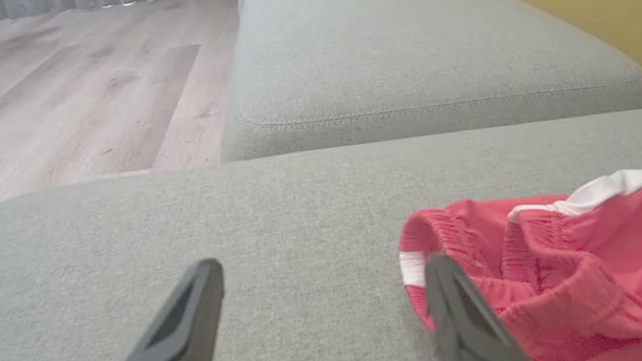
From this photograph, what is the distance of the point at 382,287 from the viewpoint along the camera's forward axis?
273 mm

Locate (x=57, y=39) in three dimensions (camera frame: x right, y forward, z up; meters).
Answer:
(-1.419, 2.818, 0.758)

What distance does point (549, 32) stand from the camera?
0.768m

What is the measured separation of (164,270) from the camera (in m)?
0.313

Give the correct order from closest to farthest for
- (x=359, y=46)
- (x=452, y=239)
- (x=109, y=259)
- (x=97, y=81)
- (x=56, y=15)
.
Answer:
(x=452, y=239)
(x=109, y=259)
(x=359, y=46)
(x=97, y=81)
(x=56, y=15)

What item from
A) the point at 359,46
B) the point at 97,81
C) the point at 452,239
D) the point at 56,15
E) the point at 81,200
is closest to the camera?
the point at 452,239

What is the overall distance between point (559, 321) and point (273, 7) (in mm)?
1014

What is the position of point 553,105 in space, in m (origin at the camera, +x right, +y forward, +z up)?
(0.281, 0.628, 0.090)

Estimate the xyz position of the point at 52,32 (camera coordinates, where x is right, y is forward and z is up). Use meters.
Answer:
(-1.530, 2.981, 0.844)

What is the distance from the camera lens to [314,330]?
25.3 centimetres

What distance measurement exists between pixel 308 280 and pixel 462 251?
98 millimetres

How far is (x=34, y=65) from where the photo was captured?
2.341m

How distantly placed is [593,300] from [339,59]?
1.933 ft

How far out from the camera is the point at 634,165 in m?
0.355

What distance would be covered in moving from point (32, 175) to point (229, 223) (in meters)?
1.208

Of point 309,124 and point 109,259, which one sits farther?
point 309,124

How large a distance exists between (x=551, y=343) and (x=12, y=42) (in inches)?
129.19

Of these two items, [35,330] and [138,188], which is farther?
[138,188]

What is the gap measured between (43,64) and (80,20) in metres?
0.968

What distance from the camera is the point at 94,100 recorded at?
183.2 cm

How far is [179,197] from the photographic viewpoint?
1.329 ft

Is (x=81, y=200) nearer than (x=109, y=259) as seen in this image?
No

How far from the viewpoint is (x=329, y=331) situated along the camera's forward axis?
9.89 inches
